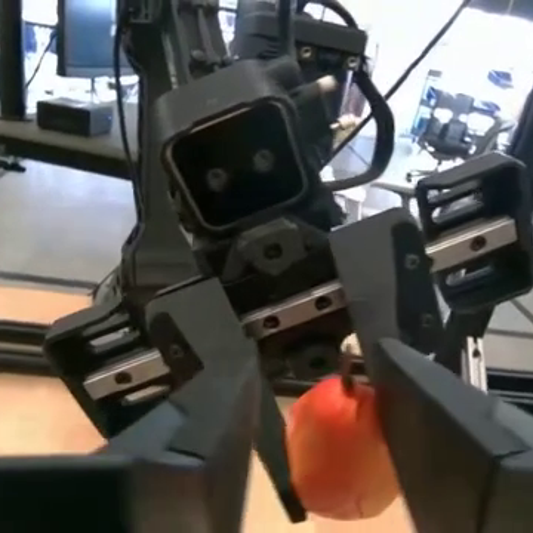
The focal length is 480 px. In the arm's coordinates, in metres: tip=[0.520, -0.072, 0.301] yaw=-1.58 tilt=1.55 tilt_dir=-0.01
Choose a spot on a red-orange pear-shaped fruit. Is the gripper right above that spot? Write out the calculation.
Red-orange pear-shaped fruit: pixel (338, 450)
Going straight down, the gripper lands at: (304, 387)
Error right in the picture ≈ 0.007 m
Error up in the picture ≈ -0.014 m
Picture right, in the arm's axes = (cos(yaw), sin(yaw)) = (cos(-1.58), sin(-1.58)) = (-0.009, -1.000)
Picture up, in the arm's axes = (-sin(yaw), cos(yaw)) = (1.000, -0.009)
Move = error right * picture right + error up * picture up = 0.007 * (-0.009, -1.000) + (-0.014) * (1.000, -0.009) = (-0.014, -0.007) m
Goal = tip + move = (0.520, -0.072) + (-0.014, -0.007) = (0.506, -0.079) m
Length of the move = sqrt((-0.014)^2 + (-0.007)^2) = 0.016 m
Lined up (within 0.02 m)? 0.016 < 0.02, so yes
